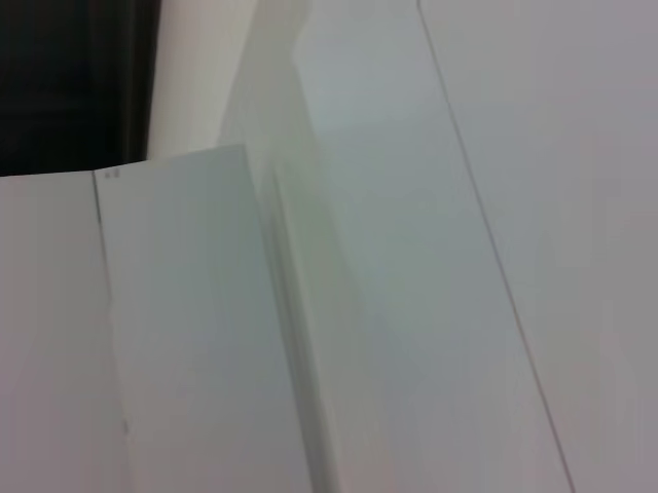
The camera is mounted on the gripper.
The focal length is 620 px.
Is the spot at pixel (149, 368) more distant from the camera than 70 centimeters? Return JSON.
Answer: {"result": true}
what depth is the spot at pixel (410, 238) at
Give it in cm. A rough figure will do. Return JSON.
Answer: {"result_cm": 81}
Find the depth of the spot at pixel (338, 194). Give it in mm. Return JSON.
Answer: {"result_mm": 1006}
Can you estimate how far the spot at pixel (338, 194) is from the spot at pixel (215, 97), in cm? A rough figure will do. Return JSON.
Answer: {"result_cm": 108}
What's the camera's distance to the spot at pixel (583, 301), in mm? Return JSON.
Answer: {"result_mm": 552}
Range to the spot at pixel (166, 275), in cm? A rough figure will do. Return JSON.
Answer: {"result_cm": 144}
